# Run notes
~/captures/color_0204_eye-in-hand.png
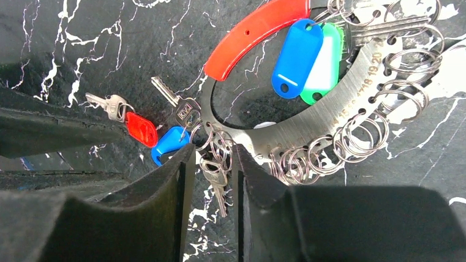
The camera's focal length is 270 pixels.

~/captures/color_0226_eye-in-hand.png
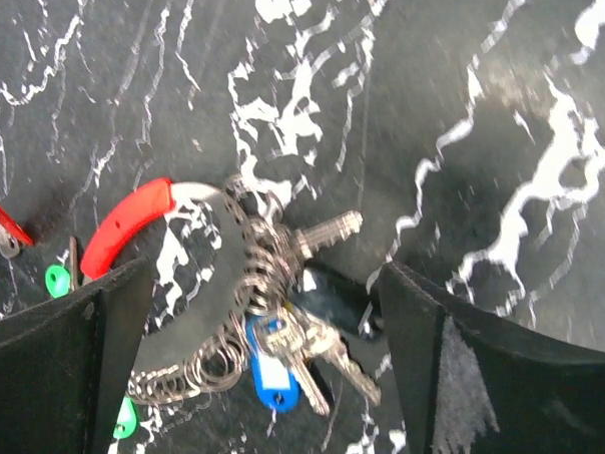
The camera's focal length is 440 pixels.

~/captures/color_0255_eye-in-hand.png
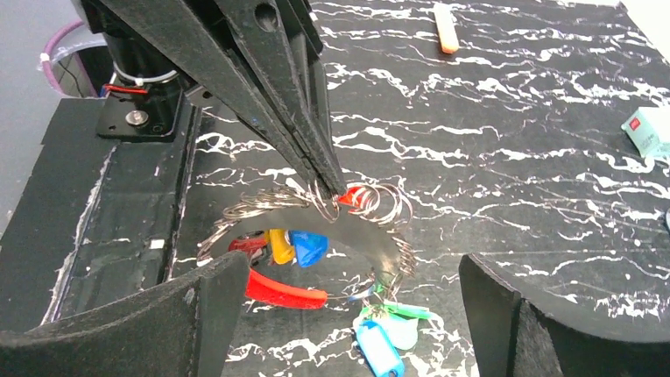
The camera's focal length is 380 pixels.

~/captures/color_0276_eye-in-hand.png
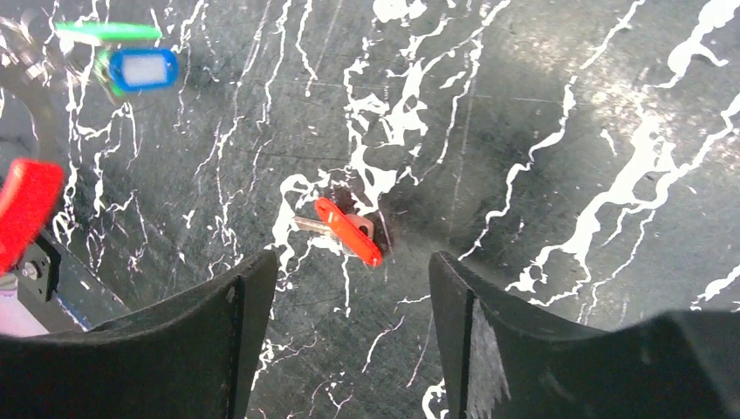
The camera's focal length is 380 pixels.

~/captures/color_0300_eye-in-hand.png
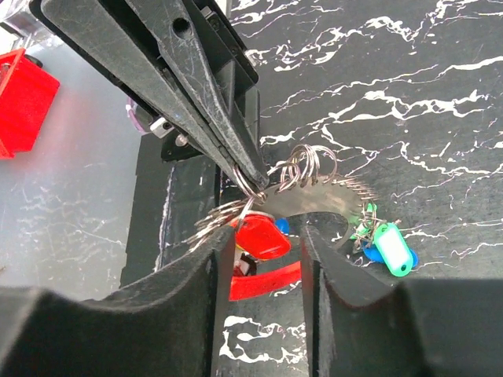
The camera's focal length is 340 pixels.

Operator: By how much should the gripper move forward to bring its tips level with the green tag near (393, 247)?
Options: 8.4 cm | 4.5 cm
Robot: 4.5 cm
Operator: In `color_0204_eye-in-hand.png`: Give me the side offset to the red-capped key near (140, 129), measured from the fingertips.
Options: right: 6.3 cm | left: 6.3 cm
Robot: left: 6.3 cm
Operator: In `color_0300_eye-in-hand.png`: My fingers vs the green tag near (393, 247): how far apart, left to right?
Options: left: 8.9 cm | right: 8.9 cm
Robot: right: 8.9 cm
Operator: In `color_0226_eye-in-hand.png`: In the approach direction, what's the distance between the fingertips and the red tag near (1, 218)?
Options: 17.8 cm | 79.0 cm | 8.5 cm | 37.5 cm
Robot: 8.5 cm
